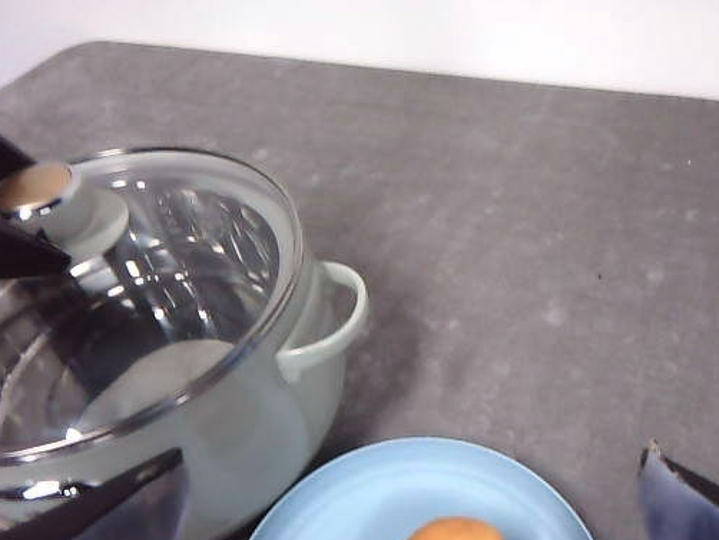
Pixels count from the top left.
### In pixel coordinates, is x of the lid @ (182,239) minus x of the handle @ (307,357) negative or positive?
Negative

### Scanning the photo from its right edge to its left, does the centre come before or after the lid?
Before

